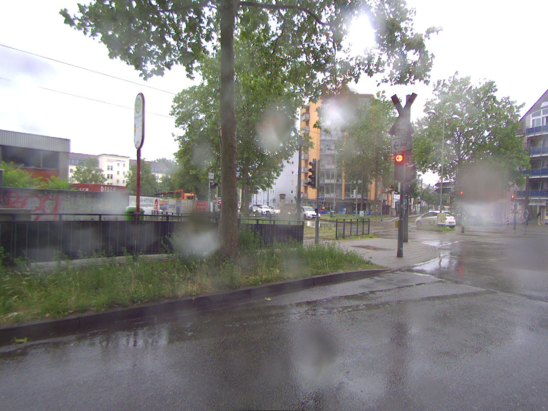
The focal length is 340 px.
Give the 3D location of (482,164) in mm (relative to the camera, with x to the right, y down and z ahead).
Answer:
(20507, -3887, 33337)

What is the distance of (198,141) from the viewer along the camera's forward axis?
29071 millimetres

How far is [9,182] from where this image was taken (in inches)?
579

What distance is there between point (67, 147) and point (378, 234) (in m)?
19.3

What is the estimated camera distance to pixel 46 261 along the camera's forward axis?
6133mm

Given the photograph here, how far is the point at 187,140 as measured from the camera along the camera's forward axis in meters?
27.5

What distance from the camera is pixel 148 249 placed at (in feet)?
24.6

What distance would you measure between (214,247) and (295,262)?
2.02 meters

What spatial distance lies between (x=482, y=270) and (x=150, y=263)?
7.66 m

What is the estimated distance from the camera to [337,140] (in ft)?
186

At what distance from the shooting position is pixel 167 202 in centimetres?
2840

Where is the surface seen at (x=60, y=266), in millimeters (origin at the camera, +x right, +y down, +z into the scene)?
(-3630, 998, 5687)

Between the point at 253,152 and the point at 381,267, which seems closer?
the point at 381,267

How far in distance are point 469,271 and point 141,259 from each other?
24.1 feet

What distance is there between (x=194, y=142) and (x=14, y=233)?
22.8 meters

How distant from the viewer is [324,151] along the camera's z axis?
67.2 m

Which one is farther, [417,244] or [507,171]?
[507,171]

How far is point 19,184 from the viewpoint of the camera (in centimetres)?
1485

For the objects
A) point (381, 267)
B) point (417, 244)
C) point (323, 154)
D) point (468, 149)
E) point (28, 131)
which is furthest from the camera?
point (323, 154)

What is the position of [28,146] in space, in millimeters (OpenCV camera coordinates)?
(-14132, -3290, 19312)

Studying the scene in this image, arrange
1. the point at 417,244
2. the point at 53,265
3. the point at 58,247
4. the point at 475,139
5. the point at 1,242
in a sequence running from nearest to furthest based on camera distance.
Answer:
the point at 53,265, the point at 1,242, the point at 58,247, the point at 417,244, the point at 475,139

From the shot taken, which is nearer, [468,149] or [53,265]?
[53,265]

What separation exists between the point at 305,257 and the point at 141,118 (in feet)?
15.7
